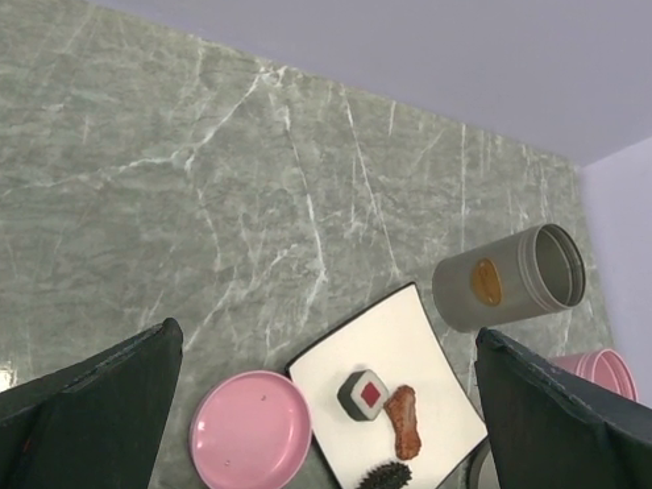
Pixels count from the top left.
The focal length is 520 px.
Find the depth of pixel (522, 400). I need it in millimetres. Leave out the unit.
106
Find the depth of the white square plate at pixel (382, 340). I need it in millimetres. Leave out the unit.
583
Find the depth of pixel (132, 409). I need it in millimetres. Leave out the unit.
117
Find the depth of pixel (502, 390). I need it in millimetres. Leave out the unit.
120
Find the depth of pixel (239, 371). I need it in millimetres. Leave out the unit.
488
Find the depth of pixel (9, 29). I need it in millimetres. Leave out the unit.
465
